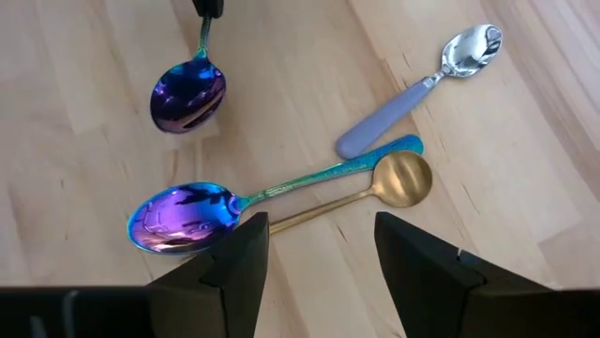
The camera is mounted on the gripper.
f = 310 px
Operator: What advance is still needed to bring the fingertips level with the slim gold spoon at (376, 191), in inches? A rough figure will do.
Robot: 4 in more.
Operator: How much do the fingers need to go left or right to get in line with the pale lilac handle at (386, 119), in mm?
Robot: 55 mm right.
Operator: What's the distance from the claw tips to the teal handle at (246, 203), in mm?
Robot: roughly 106 mm
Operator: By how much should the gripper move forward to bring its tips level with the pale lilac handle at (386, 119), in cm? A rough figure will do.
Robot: 13 cm in the pointing direction.
